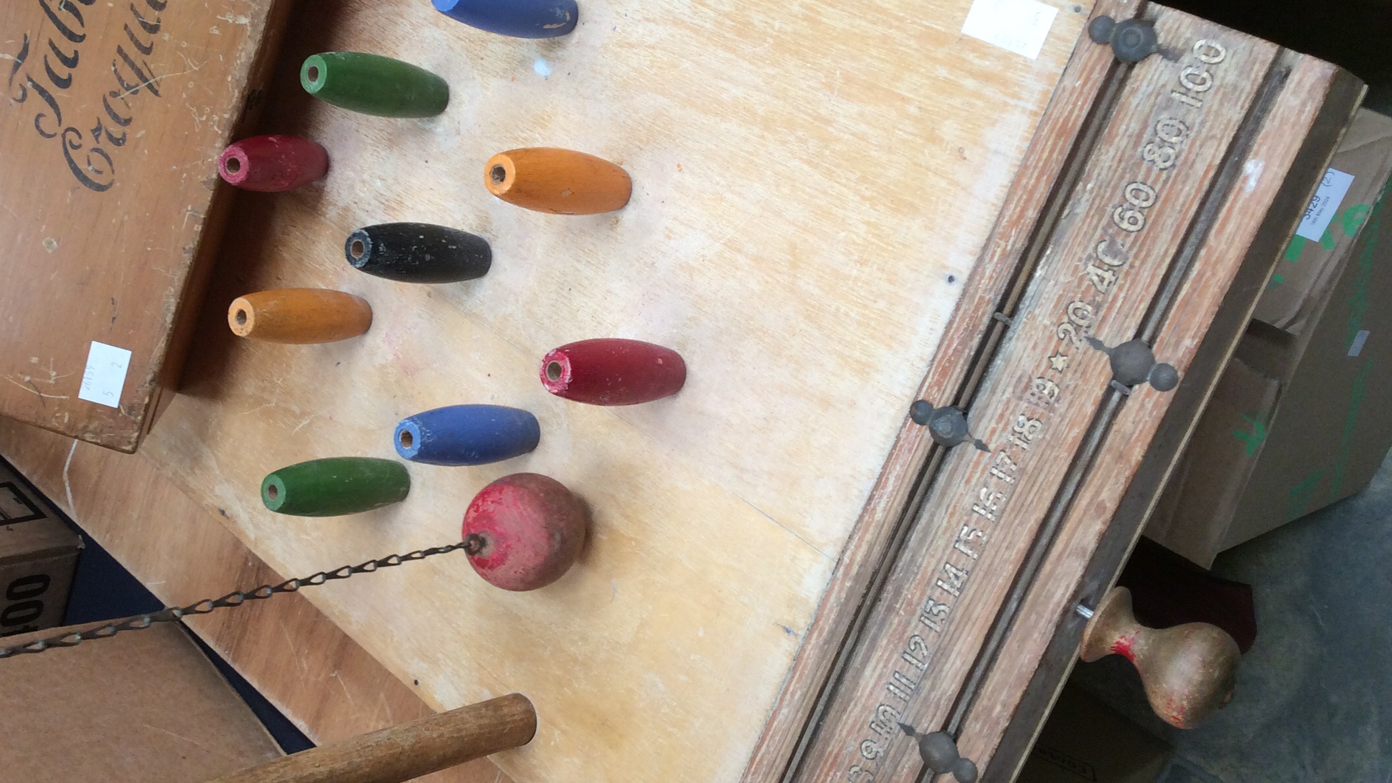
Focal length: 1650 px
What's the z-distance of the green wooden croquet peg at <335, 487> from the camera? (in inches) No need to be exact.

26 inches

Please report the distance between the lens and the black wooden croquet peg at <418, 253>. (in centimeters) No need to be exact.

63 centimeters

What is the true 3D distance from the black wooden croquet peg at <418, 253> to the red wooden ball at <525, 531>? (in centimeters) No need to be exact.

11 centimeters

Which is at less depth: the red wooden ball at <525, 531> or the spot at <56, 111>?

the red wooden ball at <525, 531>

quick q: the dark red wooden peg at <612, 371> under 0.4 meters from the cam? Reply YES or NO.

NO

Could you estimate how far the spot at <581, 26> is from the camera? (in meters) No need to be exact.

0.64 meters

